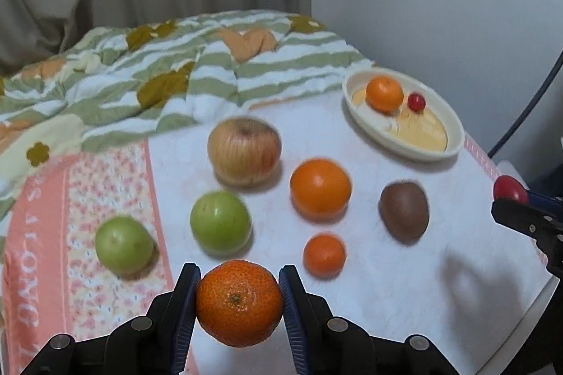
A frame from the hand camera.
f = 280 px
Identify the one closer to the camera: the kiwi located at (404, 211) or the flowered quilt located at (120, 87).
kiwi

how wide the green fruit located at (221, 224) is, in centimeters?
4.8

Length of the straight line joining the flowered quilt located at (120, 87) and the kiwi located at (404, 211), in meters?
0.767

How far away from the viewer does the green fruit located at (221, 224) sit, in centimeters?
21.8

